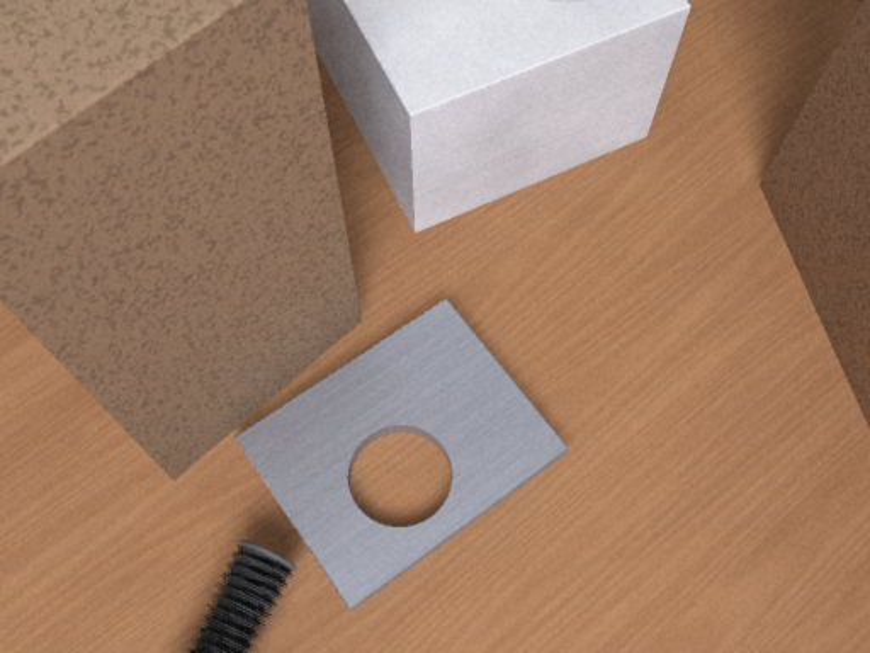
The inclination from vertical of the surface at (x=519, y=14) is 90 deg.
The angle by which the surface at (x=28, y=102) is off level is 0 deg.
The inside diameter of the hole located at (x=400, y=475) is 3.3 cm.
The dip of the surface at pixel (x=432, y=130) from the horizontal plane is 90 deg.
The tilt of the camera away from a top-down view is 25 deg.
